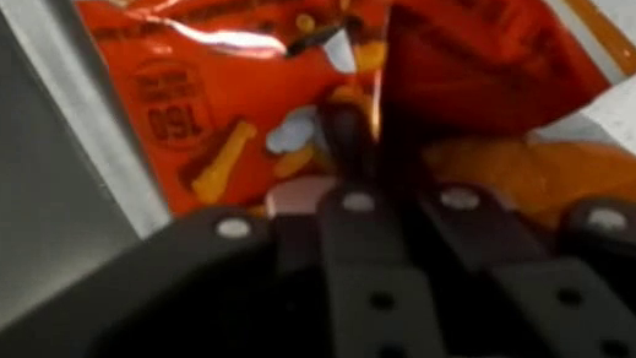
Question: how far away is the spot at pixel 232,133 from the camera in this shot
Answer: 16 cm.

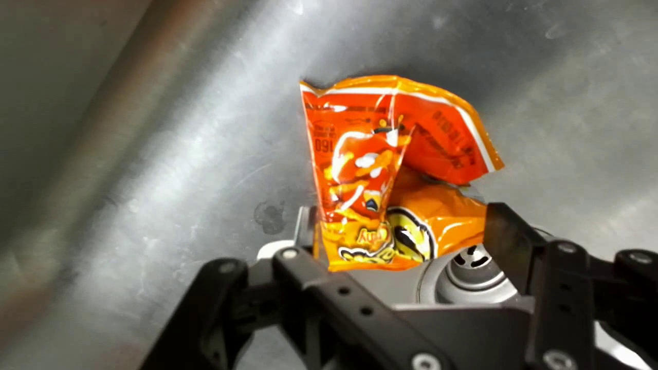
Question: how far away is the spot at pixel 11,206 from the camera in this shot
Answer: 20 cm.

